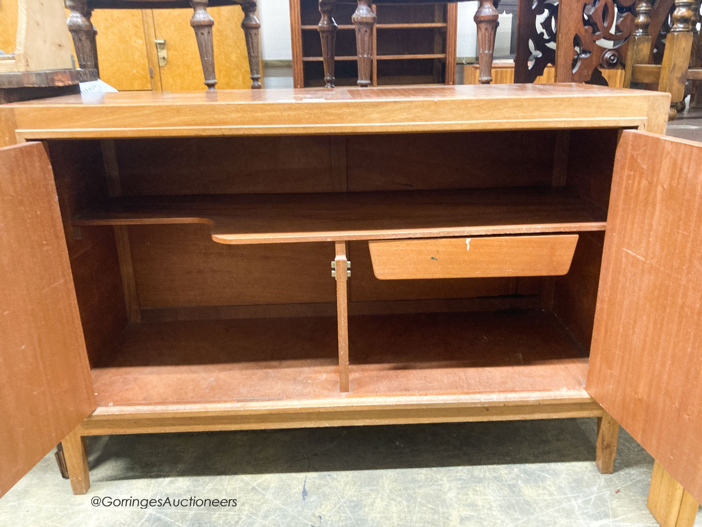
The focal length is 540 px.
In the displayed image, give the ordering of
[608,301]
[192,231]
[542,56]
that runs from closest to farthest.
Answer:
[608,301], [192,231], [542,56]

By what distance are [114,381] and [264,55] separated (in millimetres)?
3683

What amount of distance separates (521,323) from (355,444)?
0.61m

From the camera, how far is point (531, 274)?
1.18 metres

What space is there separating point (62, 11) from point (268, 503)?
129 centimetres

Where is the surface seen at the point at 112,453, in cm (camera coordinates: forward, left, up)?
(142, 63, -50)

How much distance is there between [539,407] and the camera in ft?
4.11

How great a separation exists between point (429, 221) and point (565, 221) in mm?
297

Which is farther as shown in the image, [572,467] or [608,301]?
[572,467]

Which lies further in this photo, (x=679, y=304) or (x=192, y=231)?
(x=192, y=231)

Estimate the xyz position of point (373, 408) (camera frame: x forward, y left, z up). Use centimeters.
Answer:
(123, -5, -33)

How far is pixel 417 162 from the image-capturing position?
153 centimetres

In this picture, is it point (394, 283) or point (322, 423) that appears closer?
point (322, 423)

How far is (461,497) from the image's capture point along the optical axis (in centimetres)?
125

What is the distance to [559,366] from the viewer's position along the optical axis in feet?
4.48

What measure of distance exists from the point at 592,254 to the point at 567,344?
0.26m

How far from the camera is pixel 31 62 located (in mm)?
1198

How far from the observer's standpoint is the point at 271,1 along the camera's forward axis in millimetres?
4348

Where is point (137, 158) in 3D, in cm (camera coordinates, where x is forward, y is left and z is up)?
(150, 60, 29)

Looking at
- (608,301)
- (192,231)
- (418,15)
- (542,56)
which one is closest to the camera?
(608,301)

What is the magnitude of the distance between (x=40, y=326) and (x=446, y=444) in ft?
3.29

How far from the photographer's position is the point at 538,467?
1.34 meters

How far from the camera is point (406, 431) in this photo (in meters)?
1.49
